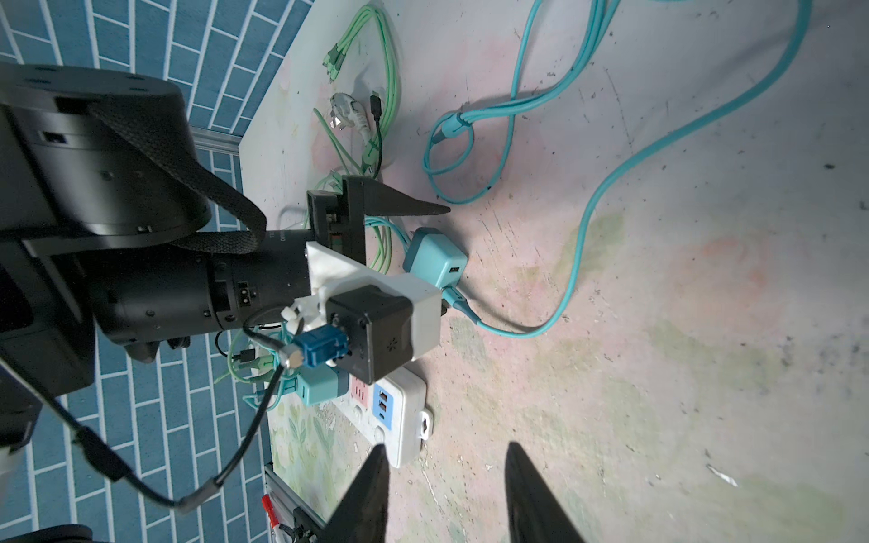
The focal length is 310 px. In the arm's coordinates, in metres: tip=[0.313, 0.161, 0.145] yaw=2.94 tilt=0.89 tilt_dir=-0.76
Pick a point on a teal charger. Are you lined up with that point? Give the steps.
Teal charger: at (319, 385)
Spot straight below the gripper: (595, 366)
Gap right in the image ≈ -0.248 m
Gap up in the image ≈ -0.058 m
Image right, in the arm's axes = (cos(yaw), sin(yaw)) = (cos(2.94), sin(2.94)) = (-0.980, 0.200)
Image up, in the arm's axes = (-sin(yaw), cos(yaw)) = (-0.200, -0.980)
Move = gap right · image right + gap up · image up = -0.248 · (-0.980, 0.200) + (-0.058) · (-0.200, -0.980) = (0.255, 0.007) m
Goal = tip + move = (0.313, 0.161) + (0.255, 0.007) = (0.568, 0.168) m
Length of the move = √(0.255² + 0.007²) = 0.255 m
Lined up (within 0.02 m)? 0.255 ≥ 0.02, so no
